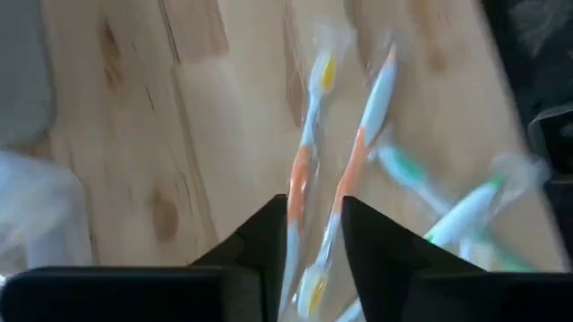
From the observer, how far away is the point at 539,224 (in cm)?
19.2

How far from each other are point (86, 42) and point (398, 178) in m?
0.236

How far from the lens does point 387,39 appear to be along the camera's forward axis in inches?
8.08

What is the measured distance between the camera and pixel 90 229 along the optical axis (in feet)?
0.621

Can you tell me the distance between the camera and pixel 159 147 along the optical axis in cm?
19.6

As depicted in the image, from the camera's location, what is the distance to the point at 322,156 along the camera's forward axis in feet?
0.640

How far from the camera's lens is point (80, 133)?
19.6 centimetres

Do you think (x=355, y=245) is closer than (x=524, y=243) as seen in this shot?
Yes

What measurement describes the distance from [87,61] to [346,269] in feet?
0.744

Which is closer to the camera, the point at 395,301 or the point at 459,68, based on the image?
the point at 395,301

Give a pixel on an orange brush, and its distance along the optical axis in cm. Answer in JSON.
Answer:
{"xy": [353, 174], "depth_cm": 19.2}

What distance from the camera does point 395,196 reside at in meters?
0.193

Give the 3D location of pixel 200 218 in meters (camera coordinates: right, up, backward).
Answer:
(-0.058, -0.036, -0.191)

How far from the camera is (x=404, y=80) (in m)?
0.202

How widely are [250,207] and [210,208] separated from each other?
0.026 metres

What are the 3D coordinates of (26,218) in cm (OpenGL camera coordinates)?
(-17.2, -3.6, -18.8)

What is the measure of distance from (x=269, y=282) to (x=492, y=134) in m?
0.201

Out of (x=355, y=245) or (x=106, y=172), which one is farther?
(x=106, y=172)
